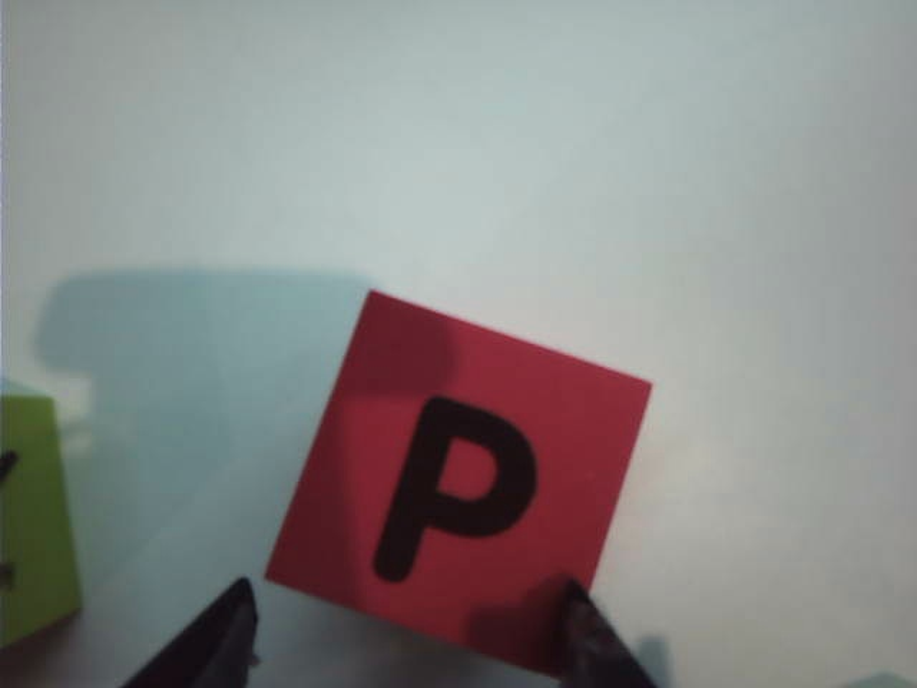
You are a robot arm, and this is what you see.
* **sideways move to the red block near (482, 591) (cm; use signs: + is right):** 1.1
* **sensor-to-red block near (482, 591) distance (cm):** 9.6
